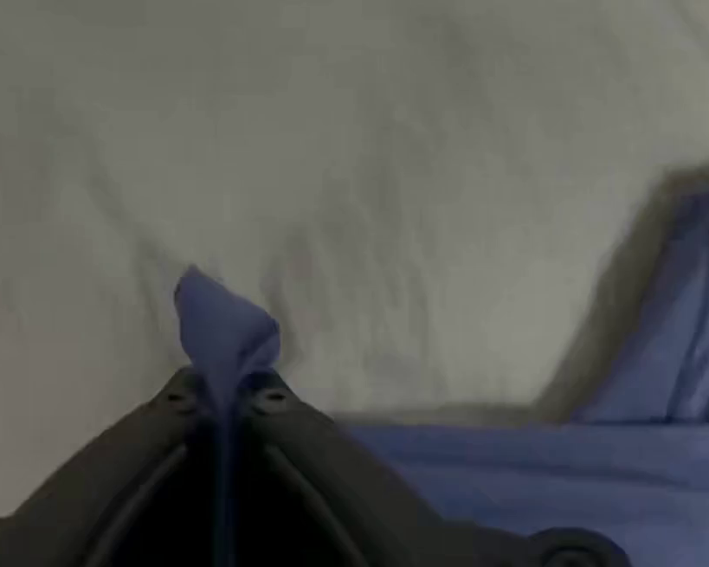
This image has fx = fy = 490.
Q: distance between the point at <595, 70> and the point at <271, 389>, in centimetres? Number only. 16.2
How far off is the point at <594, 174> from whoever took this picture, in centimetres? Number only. 15.5
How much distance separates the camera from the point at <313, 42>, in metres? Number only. 0.143
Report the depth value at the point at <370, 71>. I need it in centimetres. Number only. 14.5
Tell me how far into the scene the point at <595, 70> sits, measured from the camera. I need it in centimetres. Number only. 16.7
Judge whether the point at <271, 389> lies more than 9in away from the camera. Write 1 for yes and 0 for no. 0
